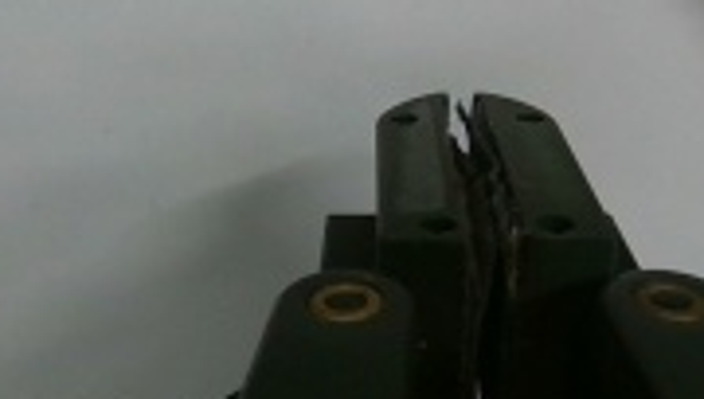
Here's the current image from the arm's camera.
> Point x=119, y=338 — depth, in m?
About 0.125 m
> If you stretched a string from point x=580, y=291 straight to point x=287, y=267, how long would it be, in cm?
About 6.3 cm
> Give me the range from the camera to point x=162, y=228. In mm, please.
About 132 mm
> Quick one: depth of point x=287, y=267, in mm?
About 132 mm
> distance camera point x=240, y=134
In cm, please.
About 14.0 cm
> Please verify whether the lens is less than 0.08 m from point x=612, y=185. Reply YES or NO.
NO
